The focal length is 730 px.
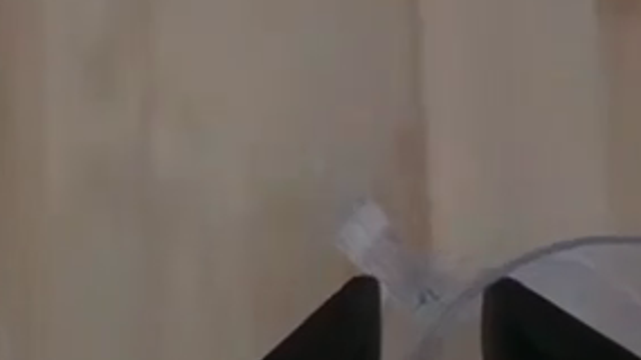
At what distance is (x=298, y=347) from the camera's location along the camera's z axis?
81mm

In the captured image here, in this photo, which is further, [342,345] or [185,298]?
[185,298]

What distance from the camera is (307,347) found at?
0.081 meters

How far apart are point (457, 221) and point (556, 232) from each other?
25mm

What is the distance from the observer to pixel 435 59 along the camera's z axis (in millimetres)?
181

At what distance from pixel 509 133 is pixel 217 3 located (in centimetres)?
7.9

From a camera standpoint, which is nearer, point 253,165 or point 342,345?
point 342,345

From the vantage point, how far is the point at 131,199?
17.7 cm

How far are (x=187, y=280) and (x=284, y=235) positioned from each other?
2.5 cm

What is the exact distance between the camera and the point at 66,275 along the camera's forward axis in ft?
0.575

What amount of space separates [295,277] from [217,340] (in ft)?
0.078

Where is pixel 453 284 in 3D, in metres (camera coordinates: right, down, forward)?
(0.033, 0.026, 0.176)

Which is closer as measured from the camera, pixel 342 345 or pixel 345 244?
pixel 342 345

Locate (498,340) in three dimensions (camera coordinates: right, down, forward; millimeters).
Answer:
(23, 21, 92)

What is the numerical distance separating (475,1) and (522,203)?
52 millimetres

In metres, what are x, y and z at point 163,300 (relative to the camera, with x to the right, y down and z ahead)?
(-0.037, 0.029, 0.175)

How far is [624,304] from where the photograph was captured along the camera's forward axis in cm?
17.6

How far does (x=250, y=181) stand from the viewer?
0.178 metres

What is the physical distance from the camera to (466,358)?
17.5 cm

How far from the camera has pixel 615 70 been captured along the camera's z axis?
181 millimetres

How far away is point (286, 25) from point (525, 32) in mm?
60
